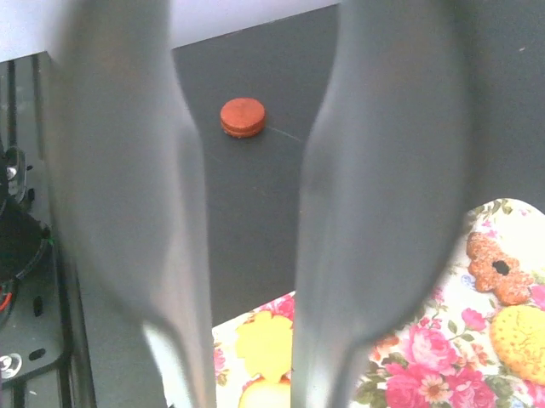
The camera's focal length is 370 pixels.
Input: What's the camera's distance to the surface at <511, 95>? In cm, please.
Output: Approximately 39.3 centimeters
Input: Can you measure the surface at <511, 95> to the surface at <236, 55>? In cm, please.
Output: Approximately 30.2 centimeters
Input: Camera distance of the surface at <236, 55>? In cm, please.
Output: Approximately 44.6 centimeters
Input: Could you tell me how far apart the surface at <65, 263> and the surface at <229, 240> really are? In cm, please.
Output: Approximately 13.2 centimeters
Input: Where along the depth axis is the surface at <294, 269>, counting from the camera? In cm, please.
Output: Approximately 27.8 centimeters
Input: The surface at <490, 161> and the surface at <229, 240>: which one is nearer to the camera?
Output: The surface at <229, 240>
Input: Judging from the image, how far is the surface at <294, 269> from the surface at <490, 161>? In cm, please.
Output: Approximately 20.7 centimeters
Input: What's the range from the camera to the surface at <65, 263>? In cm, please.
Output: Approximately 28.1 centimeters
